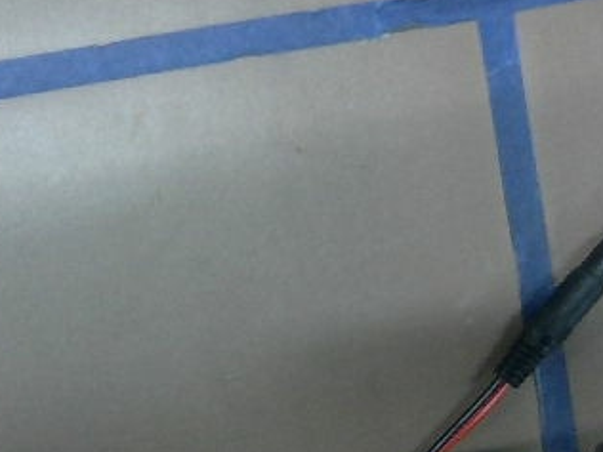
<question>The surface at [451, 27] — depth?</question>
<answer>24.4 cm</answer>
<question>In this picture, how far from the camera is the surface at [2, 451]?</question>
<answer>24.4 cm</answer>
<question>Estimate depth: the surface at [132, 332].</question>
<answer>24.4 cm</answer>
